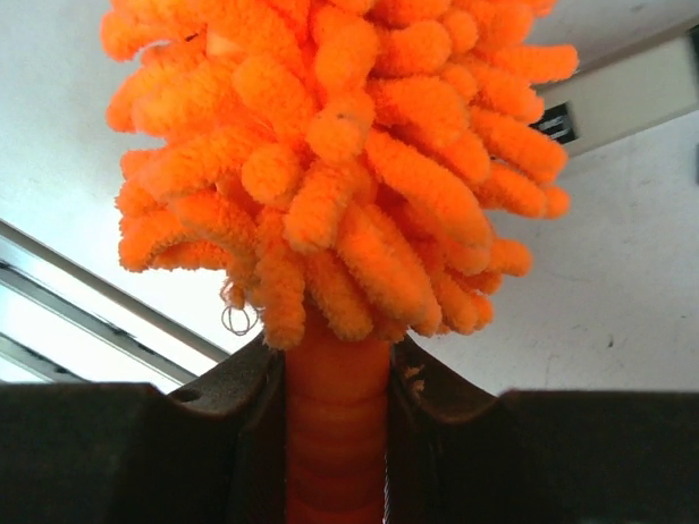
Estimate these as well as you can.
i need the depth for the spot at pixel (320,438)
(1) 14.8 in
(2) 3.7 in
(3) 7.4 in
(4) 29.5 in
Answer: (2) 3.7 in
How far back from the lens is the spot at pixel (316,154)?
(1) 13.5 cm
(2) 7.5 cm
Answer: (2) 7.5 cm
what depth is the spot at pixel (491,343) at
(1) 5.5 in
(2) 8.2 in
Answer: (2) 8.2 in
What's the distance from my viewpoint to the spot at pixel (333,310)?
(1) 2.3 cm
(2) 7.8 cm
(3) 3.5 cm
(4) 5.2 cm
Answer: (2) 7.8 cm
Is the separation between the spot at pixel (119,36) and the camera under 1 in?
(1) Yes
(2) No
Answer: (2) No
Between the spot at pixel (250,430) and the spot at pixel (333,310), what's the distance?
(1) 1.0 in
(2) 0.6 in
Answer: (1) 1.0 in
